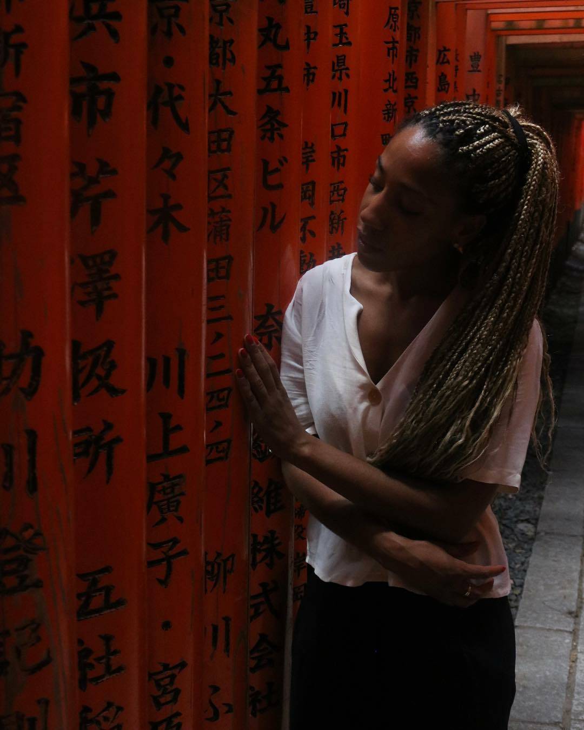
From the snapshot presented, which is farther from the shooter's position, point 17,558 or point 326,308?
point 326,308

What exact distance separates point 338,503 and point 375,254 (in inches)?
20.6

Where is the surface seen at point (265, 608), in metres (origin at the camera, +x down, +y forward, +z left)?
(0.57, 2.28, 0.06)

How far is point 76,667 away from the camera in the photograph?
5.16 ft

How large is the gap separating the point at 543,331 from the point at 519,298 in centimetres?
23

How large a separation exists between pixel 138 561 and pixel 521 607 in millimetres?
3342

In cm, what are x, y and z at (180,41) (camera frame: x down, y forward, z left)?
(-55, 167, 19)

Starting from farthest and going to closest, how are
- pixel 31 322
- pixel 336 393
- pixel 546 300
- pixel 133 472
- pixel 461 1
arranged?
pixel 546 300, pixel 461 1, pixel 336 393, pixel 133 472, pixel 31 322

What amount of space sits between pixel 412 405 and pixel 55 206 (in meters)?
0.87

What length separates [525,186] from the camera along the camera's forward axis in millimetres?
1904

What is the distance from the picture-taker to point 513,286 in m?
1.91

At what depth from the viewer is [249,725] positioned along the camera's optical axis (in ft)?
7.56

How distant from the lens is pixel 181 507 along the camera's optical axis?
6.08 feet

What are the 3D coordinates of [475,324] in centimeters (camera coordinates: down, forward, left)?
(-8, 194, -36)

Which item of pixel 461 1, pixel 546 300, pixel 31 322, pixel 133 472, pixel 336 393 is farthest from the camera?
pixel 546 300

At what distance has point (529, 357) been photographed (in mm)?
1950

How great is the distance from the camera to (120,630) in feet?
5.63

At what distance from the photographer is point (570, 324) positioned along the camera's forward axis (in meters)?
12.7

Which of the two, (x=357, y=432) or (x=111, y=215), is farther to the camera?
(x=357, y=432)

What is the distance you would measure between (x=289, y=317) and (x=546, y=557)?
11.6 feet

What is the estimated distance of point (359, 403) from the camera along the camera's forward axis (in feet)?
6.56

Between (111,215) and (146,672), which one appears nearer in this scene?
(111,215)

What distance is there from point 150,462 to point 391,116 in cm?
146
